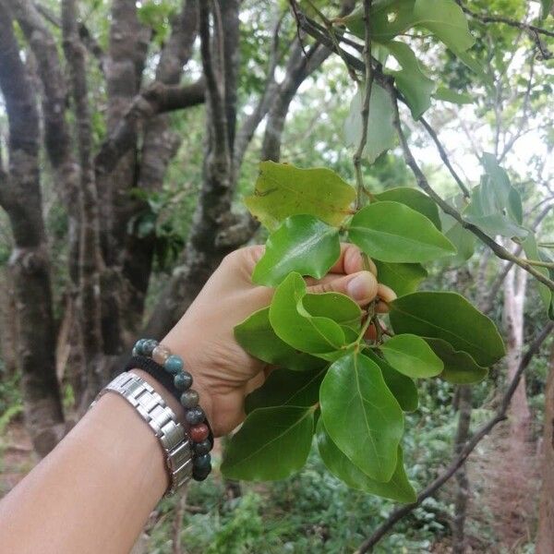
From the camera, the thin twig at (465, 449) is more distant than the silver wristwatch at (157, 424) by 26.2 cm.
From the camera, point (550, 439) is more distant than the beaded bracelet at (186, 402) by 10.4 cm.
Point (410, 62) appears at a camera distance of 38.1 cm.
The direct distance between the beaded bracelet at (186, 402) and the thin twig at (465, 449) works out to 33.2 cm.
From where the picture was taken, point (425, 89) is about 37.9 cm away.
